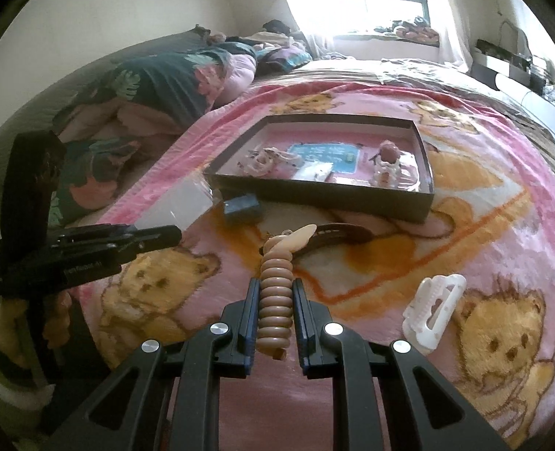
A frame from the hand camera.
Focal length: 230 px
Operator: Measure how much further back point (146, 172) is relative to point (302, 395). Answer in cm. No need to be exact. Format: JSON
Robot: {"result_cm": 39}
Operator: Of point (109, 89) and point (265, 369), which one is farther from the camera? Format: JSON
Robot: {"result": "point (109, 89)"}
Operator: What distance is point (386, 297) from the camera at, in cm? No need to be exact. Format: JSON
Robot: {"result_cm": 17}
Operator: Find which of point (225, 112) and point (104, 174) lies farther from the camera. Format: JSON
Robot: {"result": "point (225, 112)"}
